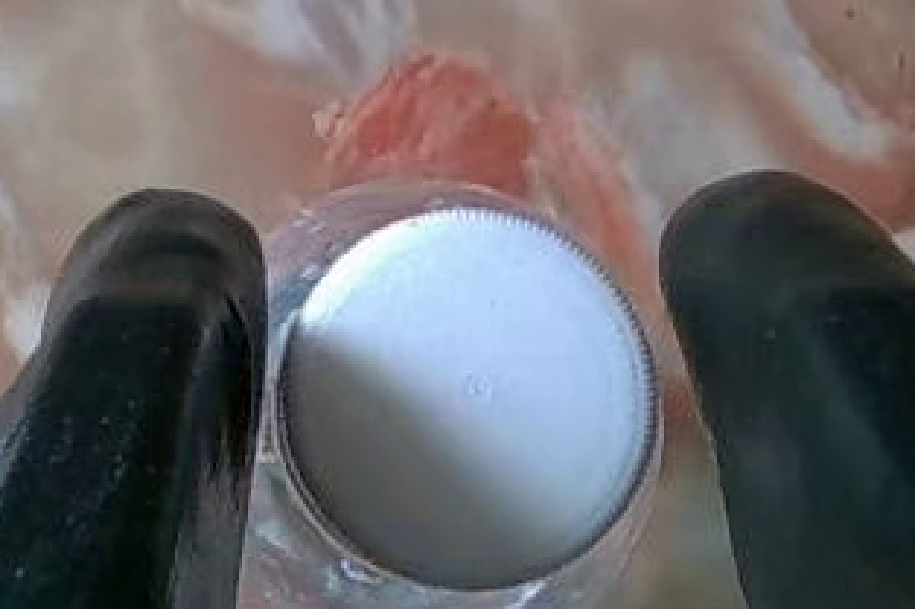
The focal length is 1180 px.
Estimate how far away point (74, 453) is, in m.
0.066
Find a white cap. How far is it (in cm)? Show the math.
Position in the image: (467, 418)
Opposite edges: (466, 208), (466, 587)
Span in pixels = 587 − 208 = 379 px
Actual span ≈ 3.0 cm
Distance from the camera = focal length × actual span / span in pixels = 1180 × 3.0 / 379 = 9.3 cm
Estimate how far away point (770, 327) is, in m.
0.085
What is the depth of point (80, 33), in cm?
23.9
